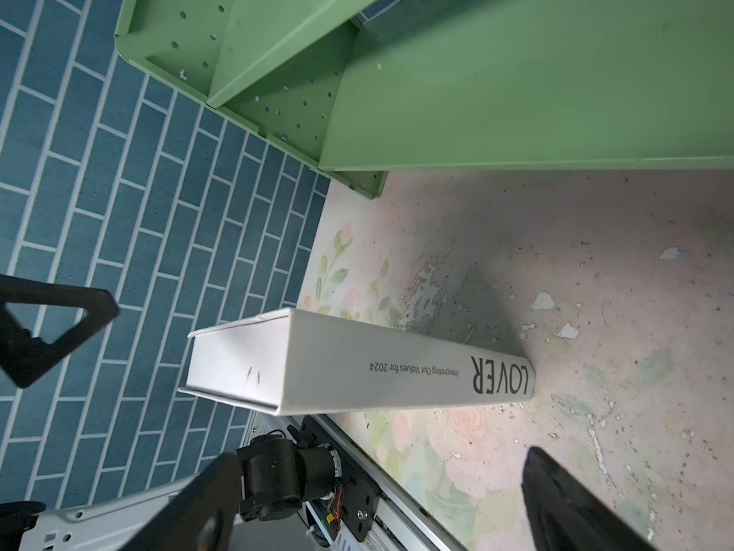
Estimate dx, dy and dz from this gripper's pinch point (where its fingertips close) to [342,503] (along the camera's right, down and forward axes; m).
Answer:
(-0.036, 0.248, 0.337)

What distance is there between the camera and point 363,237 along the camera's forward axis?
1.811 feet

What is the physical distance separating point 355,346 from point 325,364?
0.063 feet

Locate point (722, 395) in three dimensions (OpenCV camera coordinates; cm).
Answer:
(24.9, 7.8, 20.7)

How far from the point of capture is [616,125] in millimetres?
185

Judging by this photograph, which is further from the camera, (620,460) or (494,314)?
(494,314)

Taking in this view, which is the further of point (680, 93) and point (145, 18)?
point (145, 18)

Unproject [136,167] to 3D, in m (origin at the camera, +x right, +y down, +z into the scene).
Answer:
(-0.377, -0.164, 0.527)

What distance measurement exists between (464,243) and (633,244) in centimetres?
16.8

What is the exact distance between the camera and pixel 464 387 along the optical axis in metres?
0.212

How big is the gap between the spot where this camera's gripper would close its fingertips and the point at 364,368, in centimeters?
6.1

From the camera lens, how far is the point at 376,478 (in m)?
0.407

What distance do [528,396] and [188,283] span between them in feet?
1.924

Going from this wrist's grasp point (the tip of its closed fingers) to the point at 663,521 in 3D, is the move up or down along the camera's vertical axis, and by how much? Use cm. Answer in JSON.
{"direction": "down", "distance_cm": 11.3}

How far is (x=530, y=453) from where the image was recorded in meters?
0.092

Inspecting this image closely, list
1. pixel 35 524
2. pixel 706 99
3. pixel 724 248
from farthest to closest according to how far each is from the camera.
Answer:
pixel 35 524 > pixel 724 248 > pixel 706 99

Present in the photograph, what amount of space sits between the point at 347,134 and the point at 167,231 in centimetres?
37.2

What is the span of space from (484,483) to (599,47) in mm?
355

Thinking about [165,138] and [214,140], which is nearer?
[165,138]

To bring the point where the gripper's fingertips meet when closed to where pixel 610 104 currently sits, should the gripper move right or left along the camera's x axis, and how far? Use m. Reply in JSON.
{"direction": "right", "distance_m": 0.147}

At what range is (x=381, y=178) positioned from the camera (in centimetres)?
53.9

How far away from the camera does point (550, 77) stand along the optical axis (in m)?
0.224

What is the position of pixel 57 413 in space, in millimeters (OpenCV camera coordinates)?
(-497, 206, 503)

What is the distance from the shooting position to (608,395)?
9.96 inches

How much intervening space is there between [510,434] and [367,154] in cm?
32.4

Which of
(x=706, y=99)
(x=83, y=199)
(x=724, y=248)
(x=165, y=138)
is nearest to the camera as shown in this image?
(x=706, y=99)

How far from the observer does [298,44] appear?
195 mm
